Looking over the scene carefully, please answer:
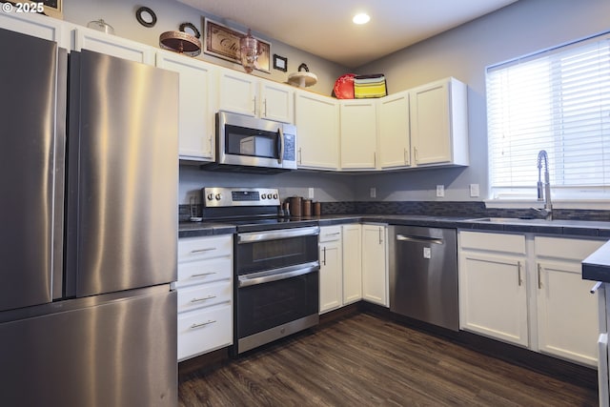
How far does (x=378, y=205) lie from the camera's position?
3627mm

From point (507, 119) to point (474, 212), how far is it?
2.70ft

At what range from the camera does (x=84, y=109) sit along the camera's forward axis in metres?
1.31

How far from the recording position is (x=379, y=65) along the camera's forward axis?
3.61m

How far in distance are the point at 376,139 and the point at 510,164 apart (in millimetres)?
1196

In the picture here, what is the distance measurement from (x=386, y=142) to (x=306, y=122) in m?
0.82

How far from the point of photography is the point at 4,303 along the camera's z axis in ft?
3.79

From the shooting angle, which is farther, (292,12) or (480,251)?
(292,12)

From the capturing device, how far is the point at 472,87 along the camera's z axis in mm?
2881

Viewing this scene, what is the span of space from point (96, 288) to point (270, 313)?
1218 millimetres

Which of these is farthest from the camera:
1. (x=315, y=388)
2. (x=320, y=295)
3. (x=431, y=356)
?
(x=320, y=295)

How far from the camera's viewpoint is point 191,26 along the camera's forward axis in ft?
8.66

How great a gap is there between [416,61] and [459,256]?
6.76ft

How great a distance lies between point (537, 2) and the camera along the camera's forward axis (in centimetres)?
249

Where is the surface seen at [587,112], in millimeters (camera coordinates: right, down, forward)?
(2032, -651, 2320)

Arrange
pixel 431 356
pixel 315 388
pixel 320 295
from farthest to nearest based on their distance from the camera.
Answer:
pixel 320 295
pixel 431 356
pixel 315 388

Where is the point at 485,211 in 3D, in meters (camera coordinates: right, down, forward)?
(1.56, 0.07, 2.79)

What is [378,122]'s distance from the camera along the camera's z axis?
128 inches

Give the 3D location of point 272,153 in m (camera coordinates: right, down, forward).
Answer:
(-0.28, -0.41, 2.70)

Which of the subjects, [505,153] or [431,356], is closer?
[431,356]

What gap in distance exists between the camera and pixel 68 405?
1250 mm

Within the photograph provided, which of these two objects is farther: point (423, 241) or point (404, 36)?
point (404, 36)

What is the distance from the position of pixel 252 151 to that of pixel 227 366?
155 centimetres
